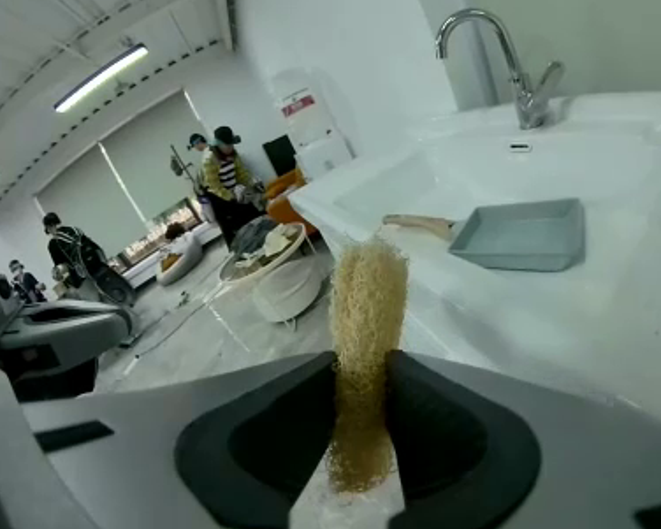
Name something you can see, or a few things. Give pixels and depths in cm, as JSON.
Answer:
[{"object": "tap", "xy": [526, 104], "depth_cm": 34.6}, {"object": "scrubber", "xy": [368, 303], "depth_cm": 10.9}]

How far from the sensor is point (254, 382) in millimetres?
83

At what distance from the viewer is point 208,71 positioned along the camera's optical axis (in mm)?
3301

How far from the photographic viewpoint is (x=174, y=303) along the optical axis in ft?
9.615

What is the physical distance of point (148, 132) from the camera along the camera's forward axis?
349.8 centimetres

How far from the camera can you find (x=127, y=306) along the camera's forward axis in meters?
3.307

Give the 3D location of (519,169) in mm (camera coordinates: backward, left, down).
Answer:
(-437, -384, -185)

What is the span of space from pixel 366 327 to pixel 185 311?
2.956 meters

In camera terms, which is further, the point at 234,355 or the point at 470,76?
the point at 234,355

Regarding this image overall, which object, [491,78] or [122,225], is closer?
[491,78]

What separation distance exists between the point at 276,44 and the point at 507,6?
74.88 inches

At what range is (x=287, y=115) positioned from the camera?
1433 mm

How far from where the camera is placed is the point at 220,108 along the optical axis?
3562 millimetres

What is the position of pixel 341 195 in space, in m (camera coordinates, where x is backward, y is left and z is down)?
(-0.643, -0.027, -0.170)

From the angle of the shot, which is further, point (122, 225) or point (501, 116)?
point (122, 225)

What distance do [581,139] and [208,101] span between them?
4569mm

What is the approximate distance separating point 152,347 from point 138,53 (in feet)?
9.596

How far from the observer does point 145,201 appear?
387.8 centimetres
